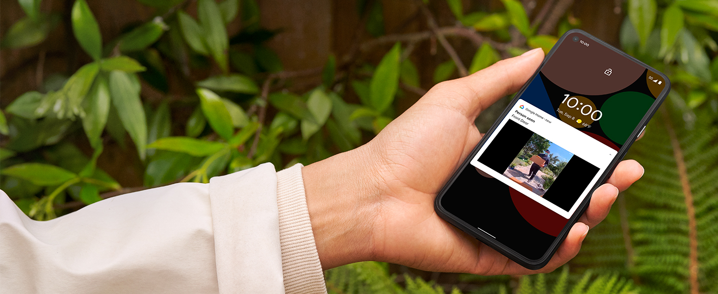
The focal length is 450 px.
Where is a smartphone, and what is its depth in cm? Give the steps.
Pixel: (553, 148)
Opposite edges: (477, 238), (628, 55)
Size in pixels = √((628 - 477)² + (238 - 55)²) = 237 px
Real size ≈ 15.1 cm
Distance from the camera = focal length · real size / size in pixels = 450 · 15.1 / 237 = 28.7 cm
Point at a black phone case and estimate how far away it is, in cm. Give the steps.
Pixel: (582, 205)
Opposite edges: (481, 239), (643, 63)
Size in pixels = √((643 - 481)² + (239 - 63)²) = 239 px
Real size ≈ 14.9 cm
Distance from the camera = focal length · real size / size in pixels = 450 · 14.9 / 239 = 28.1 cm
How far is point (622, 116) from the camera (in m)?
0.282
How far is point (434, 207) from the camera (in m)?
0.290
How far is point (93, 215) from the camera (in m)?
0.254
